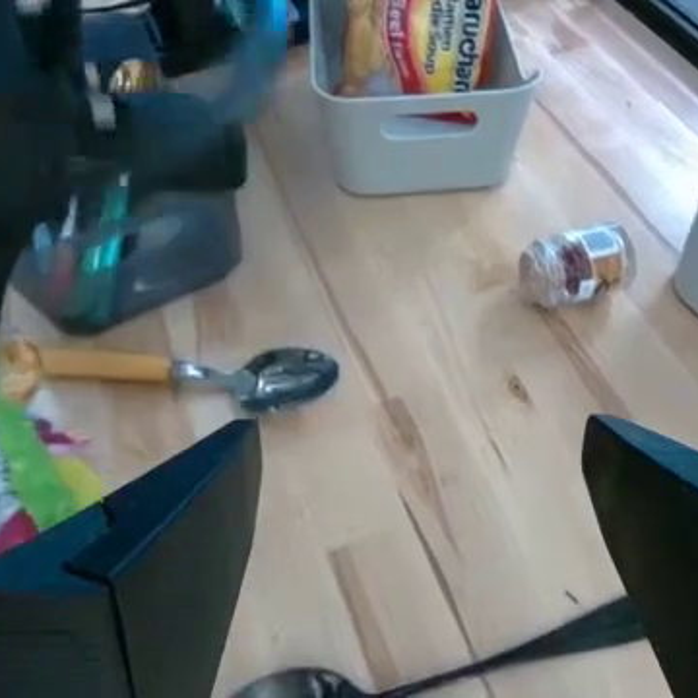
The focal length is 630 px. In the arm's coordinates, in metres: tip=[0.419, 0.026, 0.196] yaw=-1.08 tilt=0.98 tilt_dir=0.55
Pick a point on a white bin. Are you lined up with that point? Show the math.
White bin: at (400, 156)
Going straight down, the gripper lands at: (442, 655)
Gap right in the picture ≈ -0.012 m
Gap up in the picture ≈ 0.277 m
Picture right, in the arm's axes = (cos(yaw), sin(yaw)) = (cos(-1.08), sin(-1.08)) = (0.471, -0.882)
Picture up, in the arm's axes = (-sin(yaw), cos(yaw)) = (0.882, 0.471)
Move = gap right × picture right + gap up × picture up = -0.012 × (0.471, -0.882) + 0.277 × (0.882, 0.471) = (0.239, 0.141) m
New position = tip + move = (0.419, 0.026) + (0.239, 0.141) = (0.658, 0.167) m
Distance to move = √(0.239² + 0.141²) = 0.277 m
Lined up (within 0.02 m)? 0.277 ≥ 0.02, so no
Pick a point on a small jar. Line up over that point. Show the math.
Small jar: at (576, 262)
Going straight down, the gripper lands at: (442, 655)
Gap right in the picture ≈ 0.084 m
Gap up in the picture ≈ 0.192 m
Picture right, in the arm's axes = (cos(yaw), sin(yaw)) = (cos(-1.08), sin(-1.08)) = (0.471, -0.882)
Picture up, in the arm's axes = (-sin(yaw), cos(yaw)) = (0.882, 0.471)
Move = gap right × picture right + gap up × picture up = 0.084 × (0.471, -0.882) + 0.192 × (0.882, 0.471) = (0.209, 0.016) m
New position = tip + move = (0.419, 0.026) + (0.209, 0.016) = (0.628, 0.042) m
Distance to move = √(0.209² + 0.016²) = 0.210 m
Lined up before moving (within 0.02 m)? 0.210 ≥ 0.02, so no
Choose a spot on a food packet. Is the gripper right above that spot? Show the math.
Food packet: at (415, 51)
Going straight down, the gripper lands at: (442, 655)
Gap right in the picture ≈ 0.002 m
Gap up in the picture ≈ 0.371 m
Picture right, in the arm's axes = (cos(yaw), sin(yaw)) = (cos(-1.08), sin(-1.08)) = (0.471, -0.882)
Picture up, in the arm's axes = (-sin(yaw), cos(yaw)) = (0.882, 0.471)
Move = gap right × picture right + gap up × picture up = 0.002 × (0.471, -0.882) + 0.371 × (0.882, 0.471) = (0.328, 0.173) m
New position = tip + move = (0.419, 0.026) + (0.328, 0.173) = (0.747, 0.199) m
Distance to move = √(0.328² + 0.173²) = 0.371 m
Lined up (within 0.02 m)? 0.371 ≥ 0.02, so no
